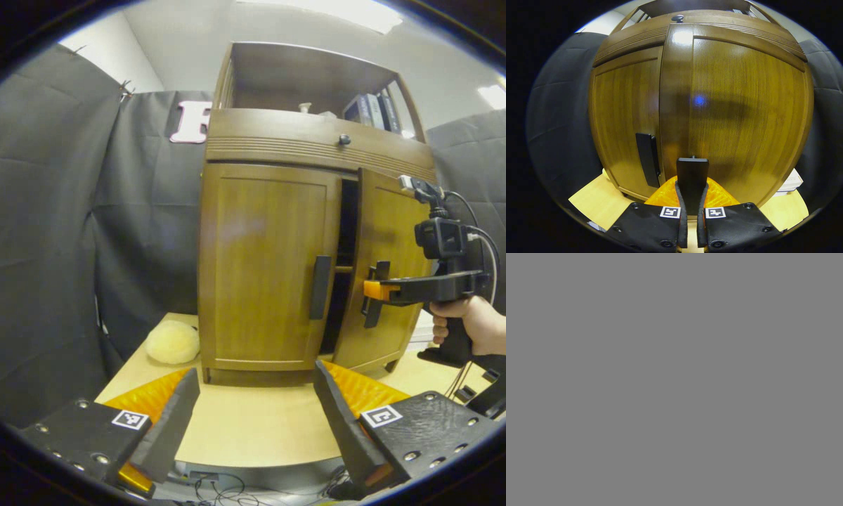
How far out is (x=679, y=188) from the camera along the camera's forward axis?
0.337 ft

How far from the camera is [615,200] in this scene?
0.342 metres

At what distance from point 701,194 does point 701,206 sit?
21 mm

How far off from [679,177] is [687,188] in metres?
0.016

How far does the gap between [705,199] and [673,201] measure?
28 millimetres

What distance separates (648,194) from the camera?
277 millimetres

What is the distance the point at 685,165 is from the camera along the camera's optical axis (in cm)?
10.3

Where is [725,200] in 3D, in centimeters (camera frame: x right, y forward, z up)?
(4.1, 7.0, -7.3)

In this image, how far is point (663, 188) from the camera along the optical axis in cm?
10.1

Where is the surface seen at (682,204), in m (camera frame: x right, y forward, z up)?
(0.003, 0.069, -0.071)

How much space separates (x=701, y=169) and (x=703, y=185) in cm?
2.3

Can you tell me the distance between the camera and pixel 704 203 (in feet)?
0.232

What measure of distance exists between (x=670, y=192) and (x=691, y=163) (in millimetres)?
40

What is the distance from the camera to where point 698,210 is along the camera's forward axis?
6.1 centimetres

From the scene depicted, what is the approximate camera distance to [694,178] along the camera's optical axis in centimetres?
10.2

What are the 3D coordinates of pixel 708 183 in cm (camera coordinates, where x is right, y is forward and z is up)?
(3.6, 10.7, -7.3)

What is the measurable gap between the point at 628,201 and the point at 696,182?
46.1 centimetres

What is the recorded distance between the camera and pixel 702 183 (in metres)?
0.100
